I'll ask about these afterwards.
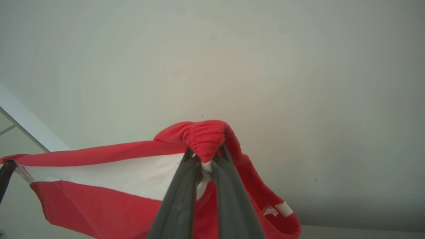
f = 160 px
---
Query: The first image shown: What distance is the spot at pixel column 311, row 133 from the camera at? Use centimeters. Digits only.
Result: 27.8
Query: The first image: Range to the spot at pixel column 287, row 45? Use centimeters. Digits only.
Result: 21.8
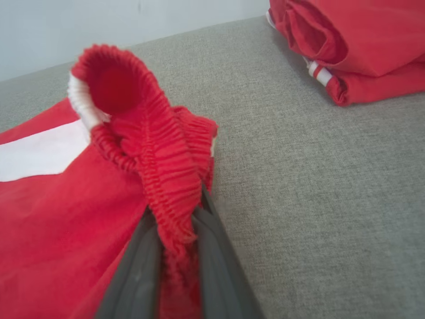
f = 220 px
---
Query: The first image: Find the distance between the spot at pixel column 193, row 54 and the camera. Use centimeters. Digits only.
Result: 25.8
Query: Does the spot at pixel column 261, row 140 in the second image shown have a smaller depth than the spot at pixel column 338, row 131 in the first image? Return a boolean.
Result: true
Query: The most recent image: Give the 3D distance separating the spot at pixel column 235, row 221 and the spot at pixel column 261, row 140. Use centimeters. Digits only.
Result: 5.9
